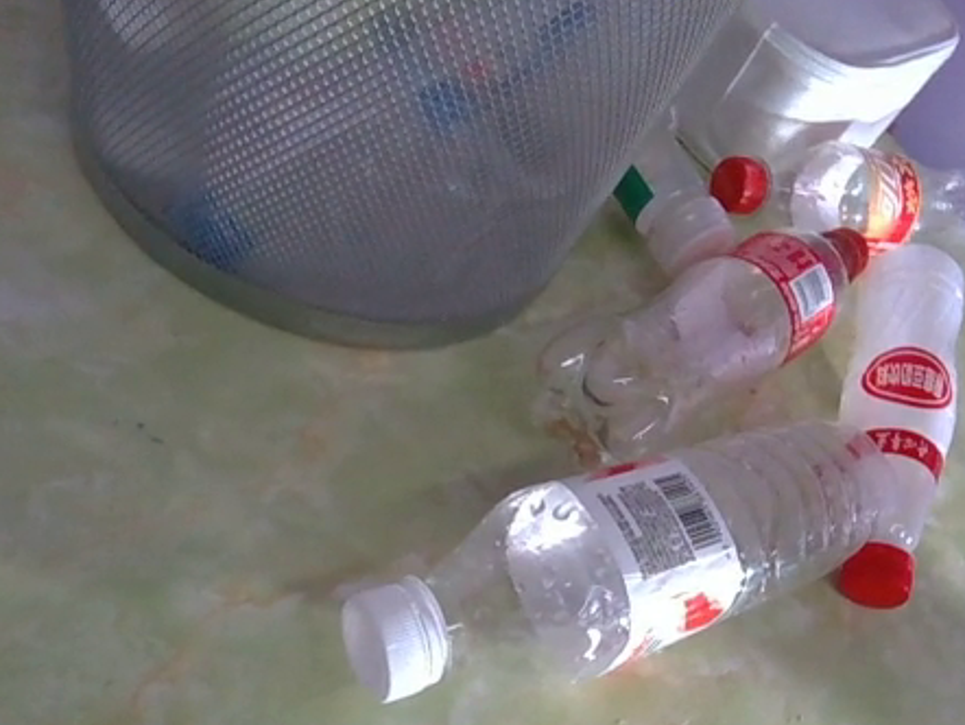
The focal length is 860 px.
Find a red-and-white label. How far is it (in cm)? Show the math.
Position in the image: (784, 258)
Endpoints: (767, 231), (817, 338)
Span in the image = √((817 − 767)² + (338 − 231)²) = 118 px
Real span ≈ 5.6 cm
Distance from the camera = focal length × real span / span in the image = 860 × 5.6 / 118 = 40.8 cm
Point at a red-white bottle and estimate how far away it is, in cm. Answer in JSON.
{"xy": [900, 381], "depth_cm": 40.7}
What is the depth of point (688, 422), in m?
0.401
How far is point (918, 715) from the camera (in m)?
0.369
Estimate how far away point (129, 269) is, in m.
0.310
